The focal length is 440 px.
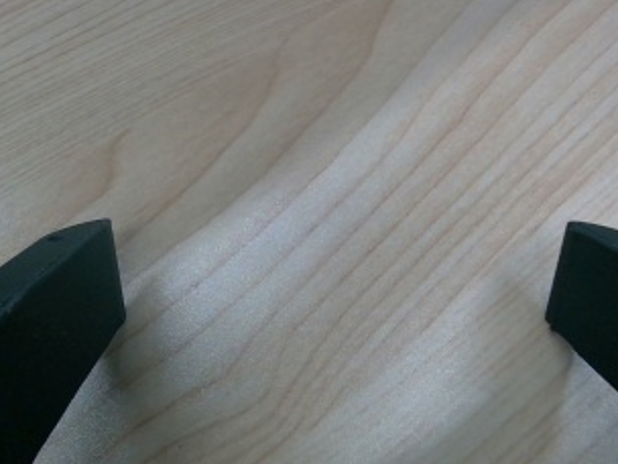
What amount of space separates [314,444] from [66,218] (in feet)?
0.252

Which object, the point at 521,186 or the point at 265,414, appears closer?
the point at 265,414

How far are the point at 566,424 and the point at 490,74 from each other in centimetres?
9.1

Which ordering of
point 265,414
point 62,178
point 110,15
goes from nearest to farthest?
1. point 265,414
2. point 62,178
3. point 110,15

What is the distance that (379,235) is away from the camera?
0.104 metres

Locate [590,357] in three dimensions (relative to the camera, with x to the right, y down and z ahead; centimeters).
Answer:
(5.1, 2.3, 8.0)

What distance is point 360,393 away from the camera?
8.9cm

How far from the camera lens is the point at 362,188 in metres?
0.109

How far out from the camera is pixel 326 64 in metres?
0.127

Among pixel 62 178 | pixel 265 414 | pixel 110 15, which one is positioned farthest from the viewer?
pixel 110 15

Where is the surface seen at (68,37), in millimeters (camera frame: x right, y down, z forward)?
(-73, -59, 130)

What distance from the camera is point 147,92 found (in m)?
0.121

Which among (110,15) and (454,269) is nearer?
(454,269)

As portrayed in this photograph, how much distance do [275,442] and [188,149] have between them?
2.86 inches

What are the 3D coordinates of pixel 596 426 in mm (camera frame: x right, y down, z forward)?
(57, 39, 88)

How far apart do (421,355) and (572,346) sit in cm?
2.9

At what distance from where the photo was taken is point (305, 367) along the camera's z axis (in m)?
0.091

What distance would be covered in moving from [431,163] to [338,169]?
0.024 meters

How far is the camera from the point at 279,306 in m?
0.096

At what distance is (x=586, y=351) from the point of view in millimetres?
79

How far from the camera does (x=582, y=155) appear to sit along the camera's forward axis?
115 millimetres

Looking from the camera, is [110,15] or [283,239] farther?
[110,15]

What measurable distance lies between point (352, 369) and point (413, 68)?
0.086 metres
